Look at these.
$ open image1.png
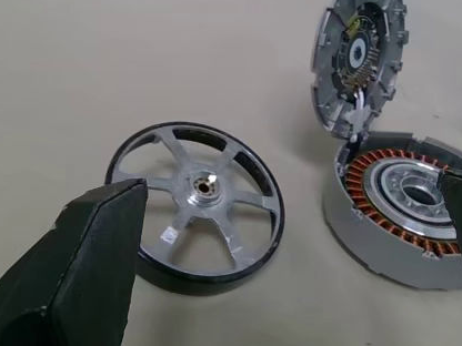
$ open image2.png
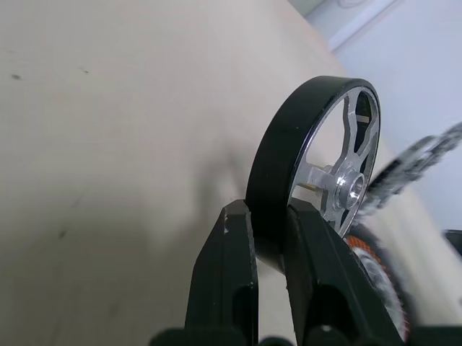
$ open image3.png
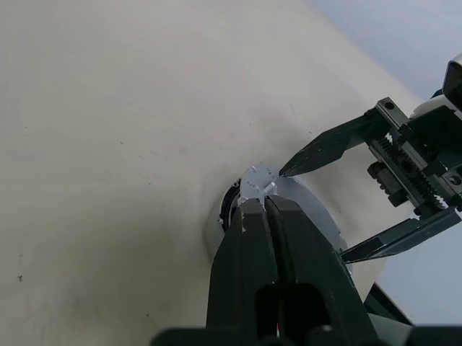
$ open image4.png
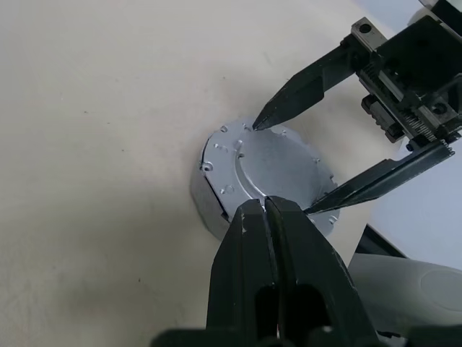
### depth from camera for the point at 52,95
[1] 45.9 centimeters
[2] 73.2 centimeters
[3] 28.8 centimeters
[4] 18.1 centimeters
4

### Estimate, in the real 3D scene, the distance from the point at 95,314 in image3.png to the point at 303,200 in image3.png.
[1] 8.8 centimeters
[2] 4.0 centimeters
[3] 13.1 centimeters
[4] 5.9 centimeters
3

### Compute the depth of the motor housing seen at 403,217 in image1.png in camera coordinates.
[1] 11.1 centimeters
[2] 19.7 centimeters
2

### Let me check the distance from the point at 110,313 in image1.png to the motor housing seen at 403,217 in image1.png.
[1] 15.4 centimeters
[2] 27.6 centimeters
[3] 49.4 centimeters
1

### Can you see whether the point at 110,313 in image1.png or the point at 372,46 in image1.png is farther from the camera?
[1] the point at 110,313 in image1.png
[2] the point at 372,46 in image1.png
2

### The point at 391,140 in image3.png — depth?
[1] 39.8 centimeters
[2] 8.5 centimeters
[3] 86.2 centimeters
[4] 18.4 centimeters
4

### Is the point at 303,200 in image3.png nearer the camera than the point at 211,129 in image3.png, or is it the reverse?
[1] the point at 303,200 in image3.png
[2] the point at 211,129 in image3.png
1

